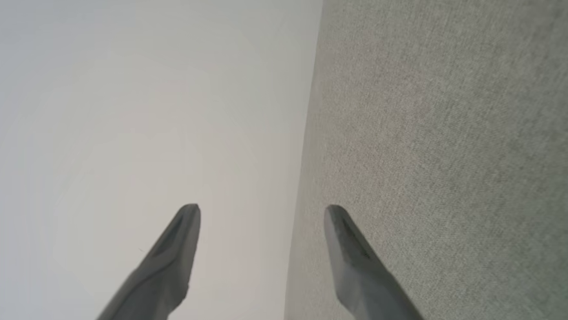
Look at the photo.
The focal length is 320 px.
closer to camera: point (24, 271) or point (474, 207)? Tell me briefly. Looks like point (474, 207).
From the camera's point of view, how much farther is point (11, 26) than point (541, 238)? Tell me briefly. About 32.4 cm further away.
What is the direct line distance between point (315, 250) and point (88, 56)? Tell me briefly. I'd say 44.3 cm.
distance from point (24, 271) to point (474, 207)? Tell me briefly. ~72.6 cm
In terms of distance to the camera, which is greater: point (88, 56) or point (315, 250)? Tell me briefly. Point (88, 56).
